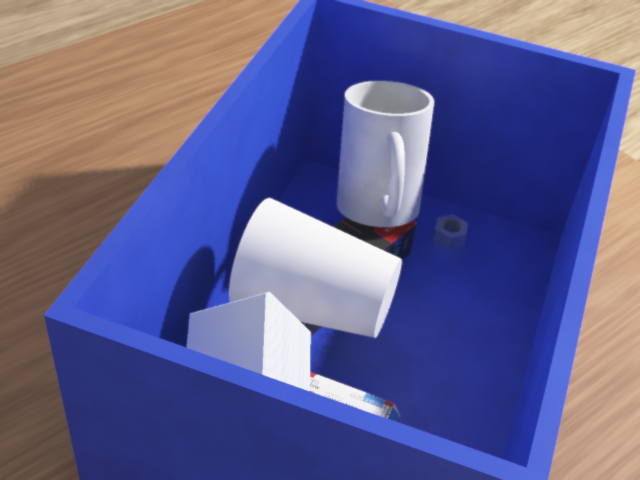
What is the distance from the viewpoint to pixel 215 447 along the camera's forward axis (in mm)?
482

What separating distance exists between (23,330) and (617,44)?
1.90 m

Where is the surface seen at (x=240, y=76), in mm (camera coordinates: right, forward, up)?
(-55, 623, 114)

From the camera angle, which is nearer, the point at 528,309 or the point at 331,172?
the point at 528,309

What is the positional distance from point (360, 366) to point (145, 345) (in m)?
0.24

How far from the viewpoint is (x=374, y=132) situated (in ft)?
2.16

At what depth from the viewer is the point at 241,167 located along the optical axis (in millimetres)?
657

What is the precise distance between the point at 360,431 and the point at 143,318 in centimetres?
19.3

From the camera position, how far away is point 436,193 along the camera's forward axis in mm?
797

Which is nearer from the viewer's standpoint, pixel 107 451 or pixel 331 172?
pixel 107 451

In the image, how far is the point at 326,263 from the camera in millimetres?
586

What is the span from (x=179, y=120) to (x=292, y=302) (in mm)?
330

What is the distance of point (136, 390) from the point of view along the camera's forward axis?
47.3cm

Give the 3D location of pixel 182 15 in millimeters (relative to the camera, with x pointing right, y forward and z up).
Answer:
(-153, 996, 249)

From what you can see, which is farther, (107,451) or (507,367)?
(507,367)

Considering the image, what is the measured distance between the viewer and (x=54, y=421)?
0.61 metres

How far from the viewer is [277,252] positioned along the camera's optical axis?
587 mm
